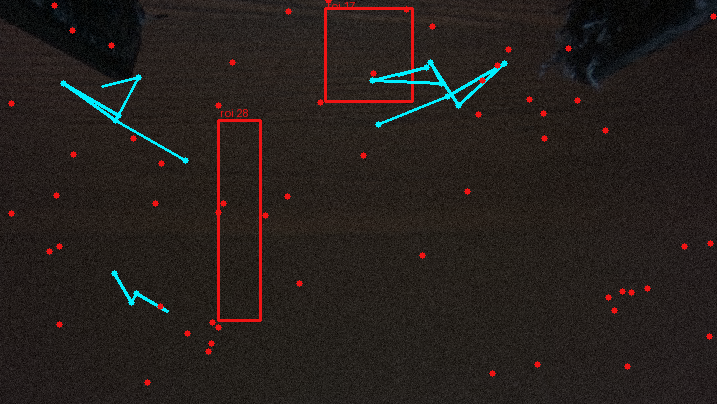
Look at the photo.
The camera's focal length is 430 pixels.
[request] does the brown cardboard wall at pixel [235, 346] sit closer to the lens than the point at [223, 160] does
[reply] No
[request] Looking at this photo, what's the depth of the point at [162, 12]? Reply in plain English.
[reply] It's 28.9 centimetres away.
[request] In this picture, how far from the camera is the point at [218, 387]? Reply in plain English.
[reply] Around 52.8 centimetres.
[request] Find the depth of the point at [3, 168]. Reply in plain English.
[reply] About 43.5 centimetres.
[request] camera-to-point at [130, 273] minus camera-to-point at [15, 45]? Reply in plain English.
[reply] The point at [130, 273] is 27.7 centimetres farther back.
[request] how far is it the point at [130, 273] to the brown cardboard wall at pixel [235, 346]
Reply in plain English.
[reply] My estimate is 18.0 centimetres.
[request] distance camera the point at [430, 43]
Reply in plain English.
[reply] It's about 32.7 centimetres away.
